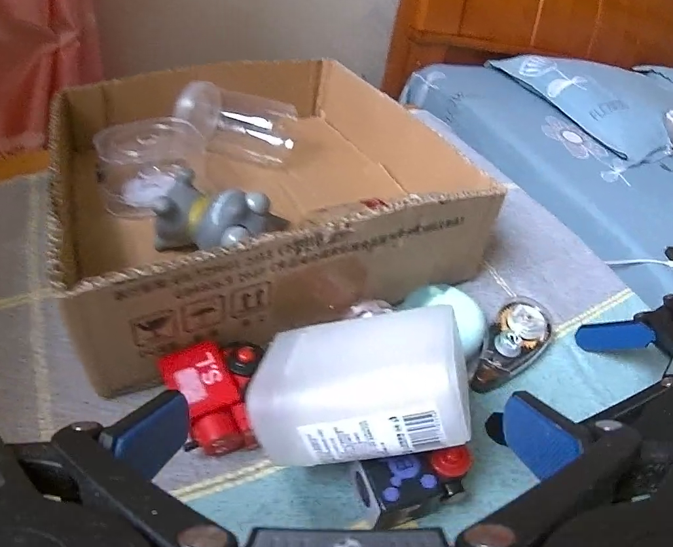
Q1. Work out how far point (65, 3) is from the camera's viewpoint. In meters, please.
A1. 0.543

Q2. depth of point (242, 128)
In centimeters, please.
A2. 36.5

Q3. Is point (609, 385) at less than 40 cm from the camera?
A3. yes

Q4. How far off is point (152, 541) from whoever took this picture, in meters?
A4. 0.060

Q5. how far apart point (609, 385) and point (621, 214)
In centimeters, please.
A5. 51.2

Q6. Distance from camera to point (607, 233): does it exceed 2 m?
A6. no

